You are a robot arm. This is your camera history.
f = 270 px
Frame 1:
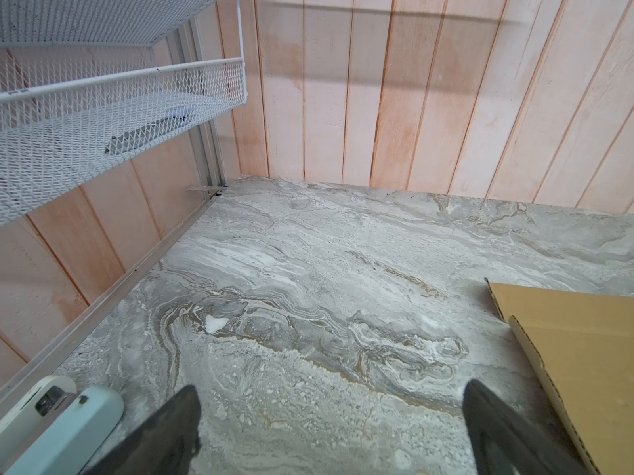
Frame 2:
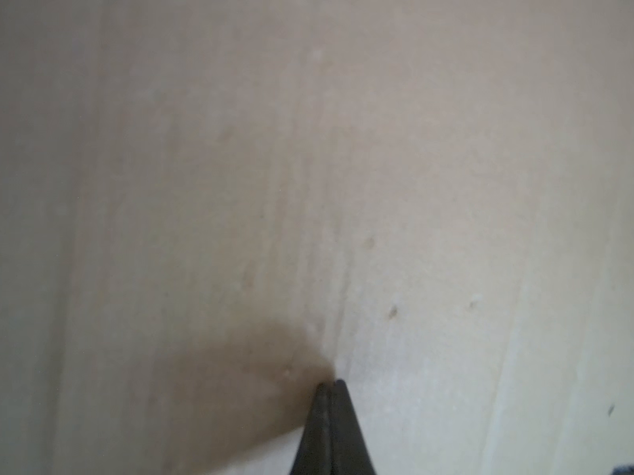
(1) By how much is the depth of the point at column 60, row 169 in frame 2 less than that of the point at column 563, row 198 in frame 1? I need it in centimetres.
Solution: 35.3 cm
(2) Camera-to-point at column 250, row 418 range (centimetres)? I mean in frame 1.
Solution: About 18.6 cm
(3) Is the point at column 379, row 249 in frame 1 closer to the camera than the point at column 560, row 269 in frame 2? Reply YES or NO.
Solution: NO
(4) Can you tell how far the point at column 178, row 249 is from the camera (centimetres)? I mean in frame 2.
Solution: About 8.3 cm
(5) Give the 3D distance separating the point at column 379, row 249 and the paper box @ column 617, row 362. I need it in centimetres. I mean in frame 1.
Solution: About 23.2 cm
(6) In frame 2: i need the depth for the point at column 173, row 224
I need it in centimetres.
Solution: About 8.2 cm
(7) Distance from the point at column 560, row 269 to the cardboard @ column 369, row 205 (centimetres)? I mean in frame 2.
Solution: About 10.2 cm
